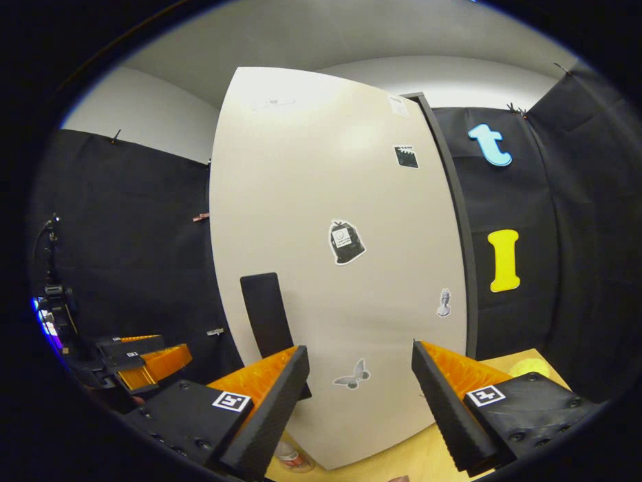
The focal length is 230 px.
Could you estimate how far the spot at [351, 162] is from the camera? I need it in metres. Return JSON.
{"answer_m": 0.244}
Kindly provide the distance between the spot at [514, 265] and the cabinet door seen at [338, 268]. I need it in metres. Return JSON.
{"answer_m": 0.952}
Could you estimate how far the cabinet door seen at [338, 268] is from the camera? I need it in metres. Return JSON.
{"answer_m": 0.223}
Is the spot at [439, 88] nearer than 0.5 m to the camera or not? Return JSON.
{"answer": false}
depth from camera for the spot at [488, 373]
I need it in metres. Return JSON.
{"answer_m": 0.067}
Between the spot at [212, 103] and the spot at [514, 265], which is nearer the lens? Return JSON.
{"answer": "spot at [514, 265]"}
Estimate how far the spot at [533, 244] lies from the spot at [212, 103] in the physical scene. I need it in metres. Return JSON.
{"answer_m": 2.333}
